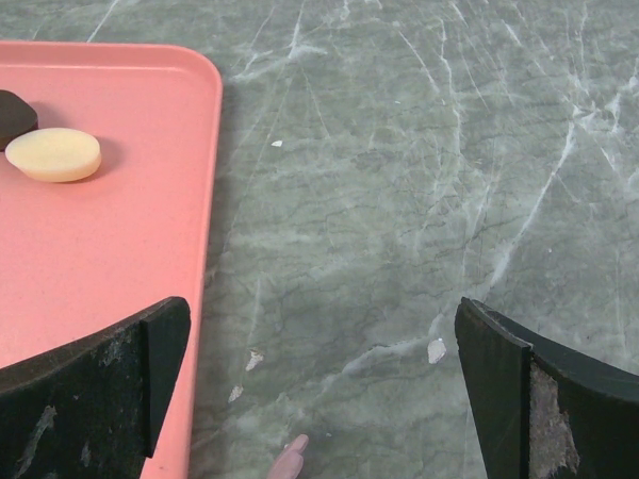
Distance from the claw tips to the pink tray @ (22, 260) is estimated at 147 millimetres.
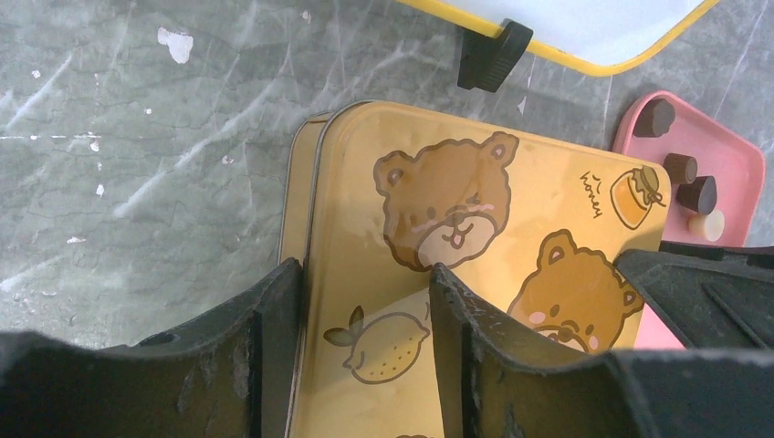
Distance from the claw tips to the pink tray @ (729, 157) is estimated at 376 millimetres.
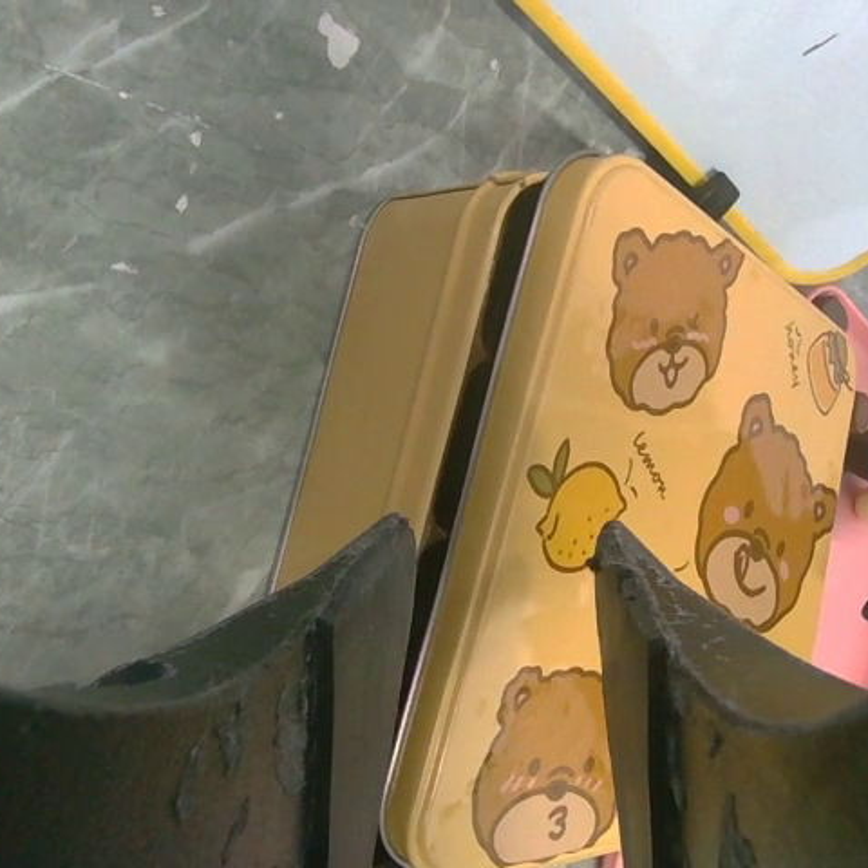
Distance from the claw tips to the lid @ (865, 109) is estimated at 203 millimetres.
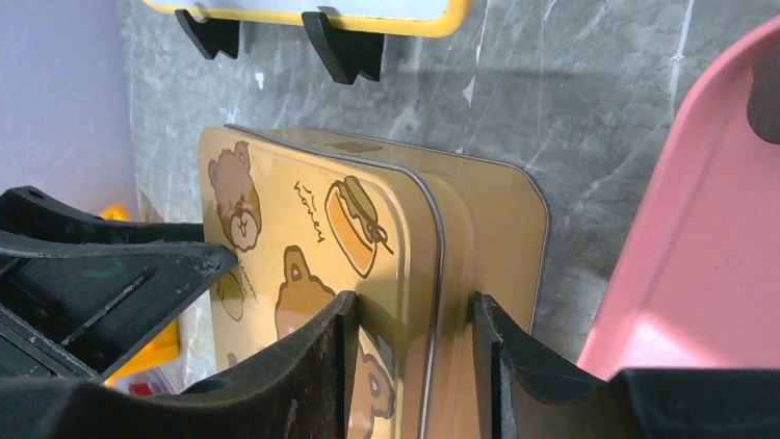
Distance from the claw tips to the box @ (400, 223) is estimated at 33 millimetres.
